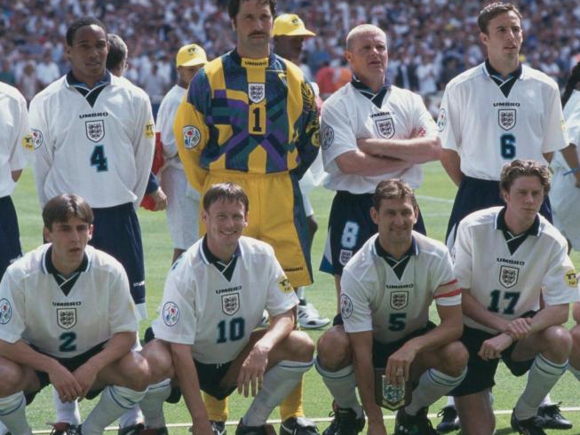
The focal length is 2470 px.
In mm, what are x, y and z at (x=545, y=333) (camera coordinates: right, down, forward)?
(1243, 563, 11968)

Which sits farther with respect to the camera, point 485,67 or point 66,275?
point 485,67

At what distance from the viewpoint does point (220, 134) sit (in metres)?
12.7

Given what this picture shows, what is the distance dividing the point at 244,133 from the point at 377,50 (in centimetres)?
135

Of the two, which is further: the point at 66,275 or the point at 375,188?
the point at 375,188

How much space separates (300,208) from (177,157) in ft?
14.1

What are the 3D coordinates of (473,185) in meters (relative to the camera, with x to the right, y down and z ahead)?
(1.01, -0.18, 13.49)

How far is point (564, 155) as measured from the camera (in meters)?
16.3

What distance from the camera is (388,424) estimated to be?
1309cm

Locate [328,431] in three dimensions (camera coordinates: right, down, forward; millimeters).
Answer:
(192, 1076, 12374)

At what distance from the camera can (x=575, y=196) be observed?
1858cm

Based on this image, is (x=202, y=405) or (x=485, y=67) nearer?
(x=202, y=405)

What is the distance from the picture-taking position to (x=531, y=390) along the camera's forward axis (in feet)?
39.3

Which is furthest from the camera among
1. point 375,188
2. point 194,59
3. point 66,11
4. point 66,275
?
point 66,11

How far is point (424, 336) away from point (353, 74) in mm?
2624

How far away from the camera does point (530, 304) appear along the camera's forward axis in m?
12.5

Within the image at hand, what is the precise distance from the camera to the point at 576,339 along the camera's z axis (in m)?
12.0

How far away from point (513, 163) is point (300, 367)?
1.44m

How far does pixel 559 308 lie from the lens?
1211 centimetres

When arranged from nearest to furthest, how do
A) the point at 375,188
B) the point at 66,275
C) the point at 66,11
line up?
the point at 66,275, the point at 375,188, the point at 66,11

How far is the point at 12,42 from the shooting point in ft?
209

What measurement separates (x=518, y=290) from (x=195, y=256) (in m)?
1.73

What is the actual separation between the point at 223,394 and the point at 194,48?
677cm
